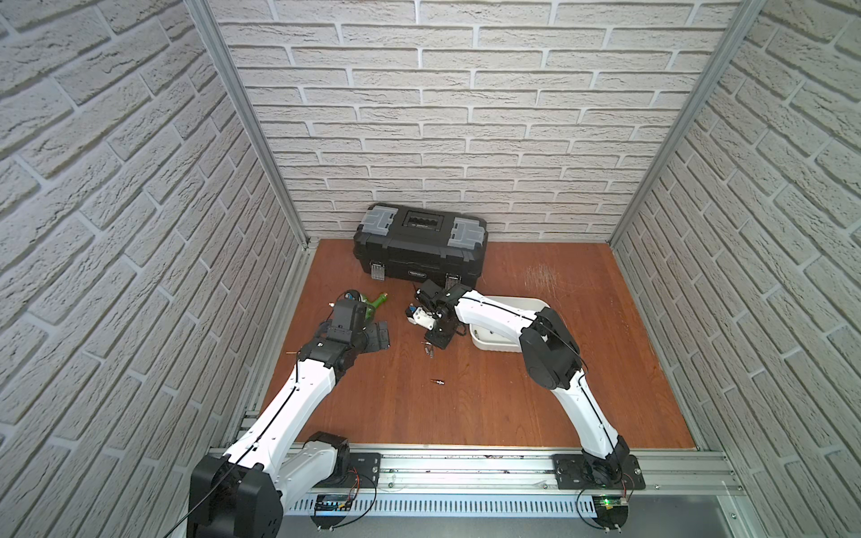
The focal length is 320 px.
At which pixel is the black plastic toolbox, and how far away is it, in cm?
(405, 243), 98.5 cm
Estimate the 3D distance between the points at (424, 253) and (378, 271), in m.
0.194
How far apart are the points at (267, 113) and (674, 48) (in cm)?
104.8
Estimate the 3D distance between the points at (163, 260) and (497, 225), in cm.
95.6
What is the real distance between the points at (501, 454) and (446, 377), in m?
0.228
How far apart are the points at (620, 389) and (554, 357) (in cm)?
42.9
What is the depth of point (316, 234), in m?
1.250
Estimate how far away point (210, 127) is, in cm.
76.6
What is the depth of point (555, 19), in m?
0.731
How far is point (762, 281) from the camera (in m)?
0.681
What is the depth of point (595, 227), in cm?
122.4
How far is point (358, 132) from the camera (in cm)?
93.7
